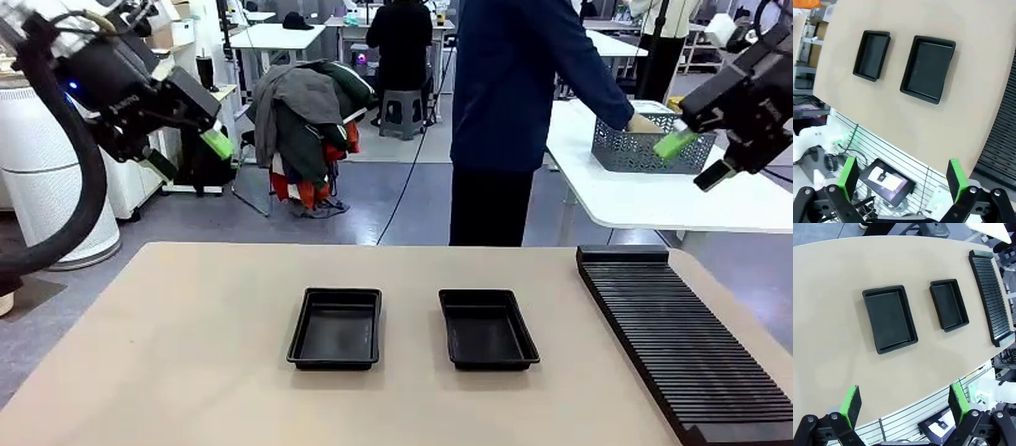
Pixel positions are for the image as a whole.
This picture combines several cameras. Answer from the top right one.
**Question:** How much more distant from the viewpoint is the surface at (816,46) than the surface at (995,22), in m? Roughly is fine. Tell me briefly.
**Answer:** That's about 1.41 meters.

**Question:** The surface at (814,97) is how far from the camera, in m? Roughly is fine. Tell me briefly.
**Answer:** It's 2.15 meters away.

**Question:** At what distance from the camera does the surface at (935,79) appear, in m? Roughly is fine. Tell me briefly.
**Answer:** The camera is 0.50 meters from the surface at (935,79).

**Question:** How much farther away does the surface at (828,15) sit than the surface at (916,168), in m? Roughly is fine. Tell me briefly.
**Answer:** Something like 1.36 meters.

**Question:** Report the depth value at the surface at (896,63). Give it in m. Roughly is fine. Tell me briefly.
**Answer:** 0.57 meters, roughly.

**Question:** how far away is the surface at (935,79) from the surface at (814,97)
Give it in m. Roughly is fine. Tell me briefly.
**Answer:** About 2.17 meters, straight-line.

